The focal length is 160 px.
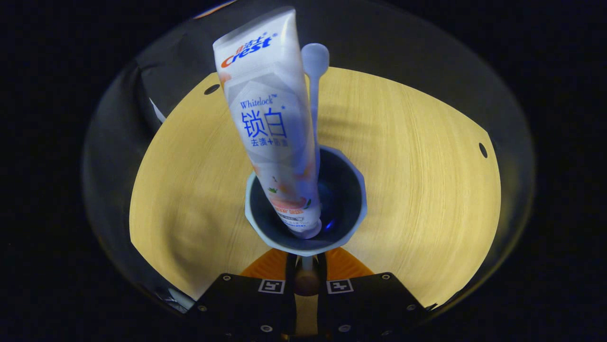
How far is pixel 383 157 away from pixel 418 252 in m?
0.168

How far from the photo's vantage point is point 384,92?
0.796 ft

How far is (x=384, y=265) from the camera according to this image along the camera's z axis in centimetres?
14.3

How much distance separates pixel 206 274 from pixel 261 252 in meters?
0.120

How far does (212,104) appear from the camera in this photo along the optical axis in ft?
0.873

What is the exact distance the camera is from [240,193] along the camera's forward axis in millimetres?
191

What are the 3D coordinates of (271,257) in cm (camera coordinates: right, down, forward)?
(-2.4, 7.0, 9.7)

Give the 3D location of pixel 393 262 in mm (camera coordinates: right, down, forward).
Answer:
(118, 131, 142)

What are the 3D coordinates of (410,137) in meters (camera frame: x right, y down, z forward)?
(0.178, -0.071, 0.202)

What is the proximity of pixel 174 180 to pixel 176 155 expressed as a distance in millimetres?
63

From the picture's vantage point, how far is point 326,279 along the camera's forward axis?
0.069 metres

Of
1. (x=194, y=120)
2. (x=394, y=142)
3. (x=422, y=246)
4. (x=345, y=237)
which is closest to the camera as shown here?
(x=345, y=237)

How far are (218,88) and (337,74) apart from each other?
1.004 feet

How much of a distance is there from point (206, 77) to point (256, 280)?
0.625m

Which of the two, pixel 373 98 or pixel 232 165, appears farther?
pixel 373 98

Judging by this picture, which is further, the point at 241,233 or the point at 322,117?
the point at 322,117

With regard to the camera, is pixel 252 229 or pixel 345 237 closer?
pixel 345 237

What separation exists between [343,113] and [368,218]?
185 mm

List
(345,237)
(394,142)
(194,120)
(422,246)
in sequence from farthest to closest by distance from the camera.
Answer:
(194,120), (394,142), (422,246), (345,237)

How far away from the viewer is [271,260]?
93 millimetres

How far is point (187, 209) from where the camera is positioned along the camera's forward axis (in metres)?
0.187

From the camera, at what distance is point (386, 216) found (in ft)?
0.545

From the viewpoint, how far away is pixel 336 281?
63 mm
